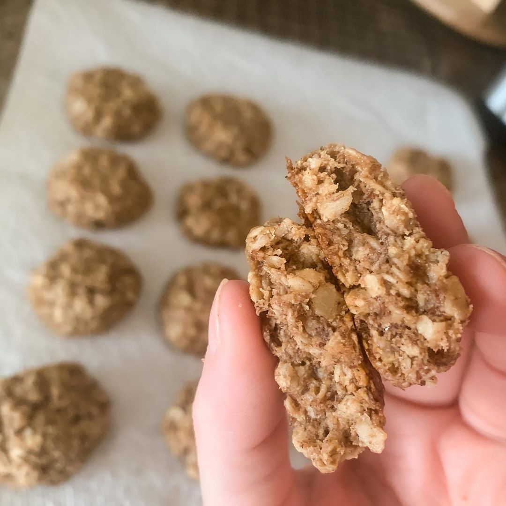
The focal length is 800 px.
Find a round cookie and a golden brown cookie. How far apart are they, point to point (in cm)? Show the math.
Round cookie: at (84, 288), depth: about 30.9 cm
Golden brown cookie: at (315, 346), depth: about 19.6 cm
Offset across the image: about 8.1 cm
Depth offset = 30.9 - 19.6 = 11.3 cm
Distance = sqrt(offset across the image^2 + depth offset^2) = sqrt(8.1^2 + 11.3^2) = 13.9 cm
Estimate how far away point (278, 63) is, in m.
0.388
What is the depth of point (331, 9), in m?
0.412
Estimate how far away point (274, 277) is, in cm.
19.5
